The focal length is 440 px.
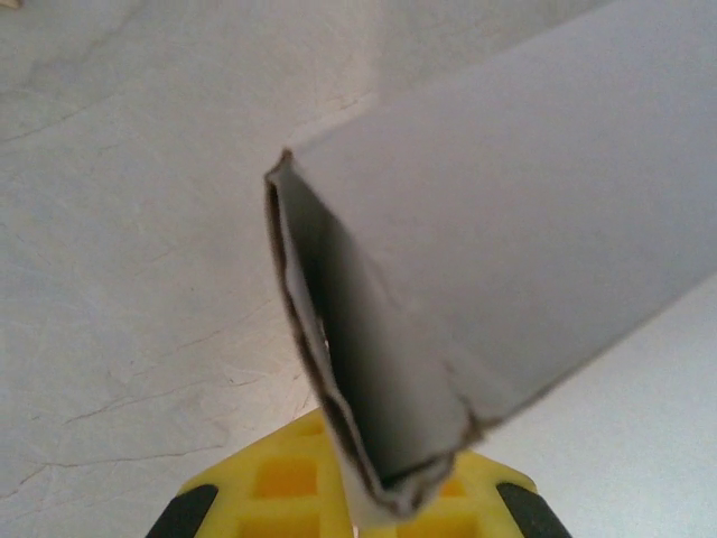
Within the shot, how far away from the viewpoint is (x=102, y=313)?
0.156 metres

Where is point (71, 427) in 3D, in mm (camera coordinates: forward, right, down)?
(156, -100, 56)

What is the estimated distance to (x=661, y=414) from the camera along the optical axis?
0.229 metres

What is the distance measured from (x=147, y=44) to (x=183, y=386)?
124mm

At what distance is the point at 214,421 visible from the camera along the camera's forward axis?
0.553 ft

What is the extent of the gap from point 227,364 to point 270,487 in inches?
4.12

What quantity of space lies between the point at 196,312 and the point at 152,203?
4.2 cm

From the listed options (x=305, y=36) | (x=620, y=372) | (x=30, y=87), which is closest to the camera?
(x=30, y=87)

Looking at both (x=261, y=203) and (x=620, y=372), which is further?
(x=620, y=372)

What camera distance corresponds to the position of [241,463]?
69 millimetres

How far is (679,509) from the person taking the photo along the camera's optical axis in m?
0.236

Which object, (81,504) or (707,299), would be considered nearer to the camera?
(81,504)

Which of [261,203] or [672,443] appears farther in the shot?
[672,443]

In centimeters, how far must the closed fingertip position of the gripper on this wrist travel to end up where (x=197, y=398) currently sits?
9.6

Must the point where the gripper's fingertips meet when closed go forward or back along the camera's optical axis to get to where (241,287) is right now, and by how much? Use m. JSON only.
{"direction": "forward", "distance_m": 0.075}

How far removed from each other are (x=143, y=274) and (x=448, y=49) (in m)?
0.151

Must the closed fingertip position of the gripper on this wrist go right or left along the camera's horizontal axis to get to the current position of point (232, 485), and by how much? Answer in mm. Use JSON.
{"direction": "left", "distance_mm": 18}

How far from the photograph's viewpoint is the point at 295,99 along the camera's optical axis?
0.168m

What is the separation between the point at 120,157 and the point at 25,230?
1.57 inches

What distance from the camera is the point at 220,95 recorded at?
16.1cm

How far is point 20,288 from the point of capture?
0.149m

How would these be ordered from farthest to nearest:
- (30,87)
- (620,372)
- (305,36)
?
(620,372) > (305,36) > (30,87)

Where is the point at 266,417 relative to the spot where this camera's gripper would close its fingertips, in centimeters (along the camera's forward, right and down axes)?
(8.1, -3.5, 2.3)

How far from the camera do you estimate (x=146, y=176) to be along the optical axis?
15.7cm

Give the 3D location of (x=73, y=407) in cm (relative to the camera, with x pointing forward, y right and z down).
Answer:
(15.5, -9.9, 4.9)

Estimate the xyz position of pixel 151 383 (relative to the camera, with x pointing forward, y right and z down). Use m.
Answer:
(0.162, -0.074, 0.042)

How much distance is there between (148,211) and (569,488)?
0.755ft
